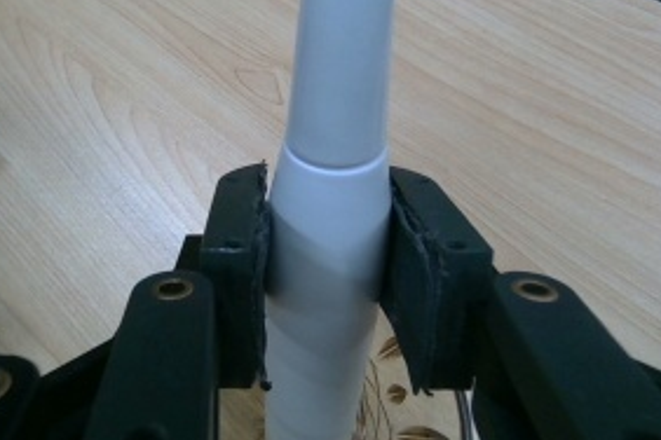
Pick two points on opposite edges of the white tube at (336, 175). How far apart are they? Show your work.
Actual size ≈ 1.9 cm
Edges: (278, 173), (388, 177)
Size in pixels = sqrt((388 - 278)^2 + (177 - 173)^2) = 110 px
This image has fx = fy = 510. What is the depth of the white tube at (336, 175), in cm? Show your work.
Distance from the camera = focal length * actual size / size in pixels = 510 * 1.9 / 110 = 8.8 cm
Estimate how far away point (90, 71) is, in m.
0.261
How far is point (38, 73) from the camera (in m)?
0.261
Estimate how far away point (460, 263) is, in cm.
7.3
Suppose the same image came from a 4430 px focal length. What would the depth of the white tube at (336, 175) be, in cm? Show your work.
Distance from the camera = focal length * actual size / size in pixels = 4430 * 1.9 / 110 = 76.5 cm
